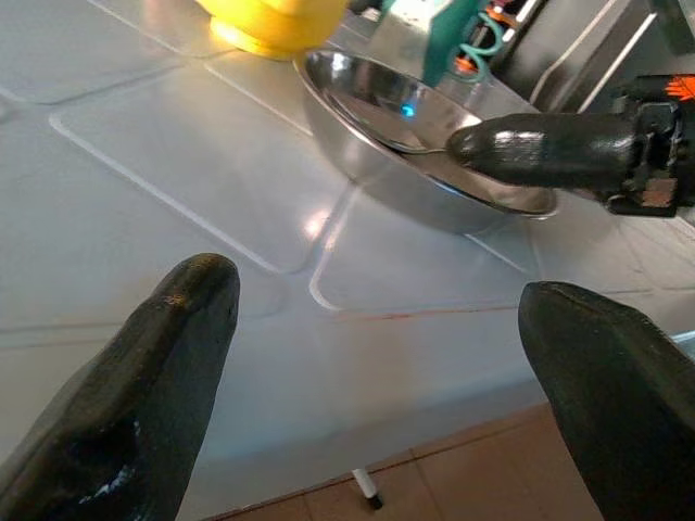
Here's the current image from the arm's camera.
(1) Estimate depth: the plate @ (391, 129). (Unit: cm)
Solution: The camera is 27.2 cm from the plate @ (391, 129).
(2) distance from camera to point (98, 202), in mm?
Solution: I'd estimate 129 mm.
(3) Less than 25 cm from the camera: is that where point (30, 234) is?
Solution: Yep
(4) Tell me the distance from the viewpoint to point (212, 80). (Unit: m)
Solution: Looks like 0.230 m.
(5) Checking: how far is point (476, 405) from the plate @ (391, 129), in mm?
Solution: It's about 182 mm.
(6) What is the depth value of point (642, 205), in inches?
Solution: Estimated at 7.0 in.
